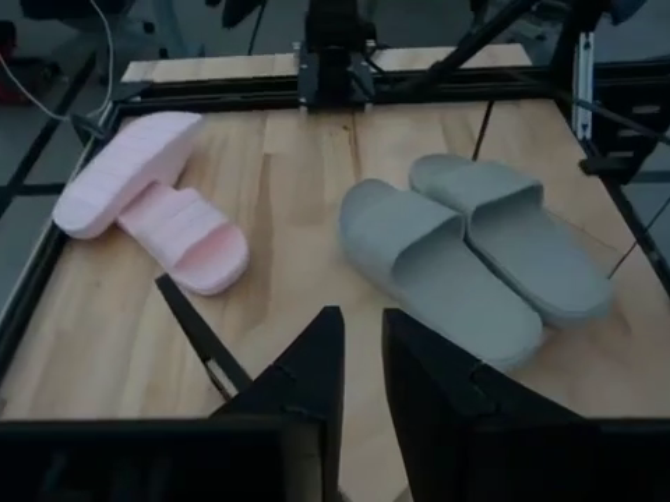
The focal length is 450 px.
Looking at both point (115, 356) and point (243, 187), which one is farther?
point (243, 187)

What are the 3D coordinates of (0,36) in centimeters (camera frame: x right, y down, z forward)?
(-174.1, -111.6, 229.0)

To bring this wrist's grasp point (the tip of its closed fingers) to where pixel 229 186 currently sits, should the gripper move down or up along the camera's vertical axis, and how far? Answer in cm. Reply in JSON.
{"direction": "up", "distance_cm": 11.3}

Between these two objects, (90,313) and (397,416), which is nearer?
(397,416)

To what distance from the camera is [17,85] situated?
7.637ft

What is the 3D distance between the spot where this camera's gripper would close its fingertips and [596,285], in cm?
40.3

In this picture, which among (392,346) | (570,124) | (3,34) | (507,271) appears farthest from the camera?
(3,34)

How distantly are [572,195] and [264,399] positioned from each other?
2.139 ft

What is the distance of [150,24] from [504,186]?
298.8 centimetres

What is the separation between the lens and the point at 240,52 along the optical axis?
2.648m

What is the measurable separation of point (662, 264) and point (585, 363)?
183 millimetres

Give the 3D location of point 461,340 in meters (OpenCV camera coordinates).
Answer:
(0.111, 0.080, 0.401)

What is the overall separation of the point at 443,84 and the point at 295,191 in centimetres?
34.2

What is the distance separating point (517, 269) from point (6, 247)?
6.387 feet

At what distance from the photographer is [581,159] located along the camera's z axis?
66.5 cm

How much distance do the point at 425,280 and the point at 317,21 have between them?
44.5 cm

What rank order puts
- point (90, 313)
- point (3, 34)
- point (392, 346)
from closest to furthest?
point (392, 346), point (90, 313), point (3, 34)

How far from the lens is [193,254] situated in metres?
0.517

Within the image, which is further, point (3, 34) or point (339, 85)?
point (3, 34)

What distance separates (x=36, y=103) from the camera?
7.605 feet

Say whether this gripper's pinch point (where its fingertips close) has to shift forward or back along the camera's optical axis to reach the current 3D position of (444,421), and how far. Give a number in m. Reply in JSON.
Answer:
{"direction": "back", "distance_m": 0.043}

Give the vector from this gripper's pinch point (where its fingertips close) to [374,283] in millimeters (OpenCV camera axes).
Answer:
(35, 15, 371)

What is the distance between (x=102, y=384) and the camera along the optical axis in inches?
18.05

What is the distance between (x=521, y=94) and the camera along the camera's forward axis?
76.5 centimetres

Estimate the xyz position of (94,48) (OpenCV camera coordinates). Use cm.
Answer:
(-148.2, -124.9, 272.6)

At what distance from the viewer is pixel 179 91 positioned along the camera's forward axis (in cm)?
79.2

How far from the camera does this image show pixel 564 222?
1.923 ft
